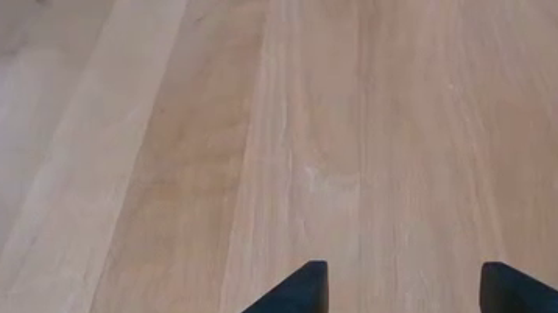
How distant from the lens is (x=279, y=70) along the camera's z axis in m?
0.235

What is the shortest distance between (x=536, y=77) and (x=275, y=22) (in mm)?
128

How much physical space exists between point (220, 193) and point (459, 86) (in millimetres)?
103

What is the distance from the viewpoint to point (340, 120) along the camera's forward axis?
20.4 centimetres

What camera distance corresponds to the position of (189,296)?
171 millimetres

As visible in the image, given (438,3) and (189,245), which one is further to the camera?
(438,3)

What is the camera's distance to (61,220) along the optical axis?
211 mm

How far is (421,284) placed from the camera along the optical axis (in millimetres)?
149

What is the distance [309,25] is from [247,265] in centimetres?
12.9

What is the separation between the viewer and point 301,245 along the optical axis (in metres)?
0.171

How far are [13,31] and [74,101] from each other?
3.63 inches

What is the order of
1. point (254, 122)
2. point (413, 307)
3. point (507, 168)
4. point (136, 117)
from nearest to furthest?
point (413, 307) → point (507, 168) → point (254, 122) → point (136, 117)

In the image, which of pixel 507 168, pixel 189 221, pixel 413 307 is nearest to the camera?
pixel 413 307

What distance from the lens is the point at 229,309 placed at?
164 mm

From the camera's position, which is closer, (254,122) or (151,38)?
(254,122)

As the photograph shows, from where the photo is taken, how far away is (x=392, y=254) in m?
0.159

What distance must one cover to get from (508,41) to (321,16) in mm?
90

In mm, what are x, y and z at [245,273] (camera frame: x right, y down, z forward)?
(-11, 39, 171)

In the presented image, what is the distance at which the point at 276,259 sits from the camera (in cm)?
17.1

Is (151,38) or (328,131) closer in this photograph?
(328,131)

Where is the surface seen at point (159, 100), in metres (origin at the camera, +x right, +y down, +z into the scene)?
(-0.053, -0.025, 0.243)

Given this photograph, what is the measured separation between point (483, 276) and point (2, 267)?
0.595 ft

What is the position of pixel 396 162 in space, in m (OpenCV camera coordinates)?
(0.043, 0.002, 0.182)
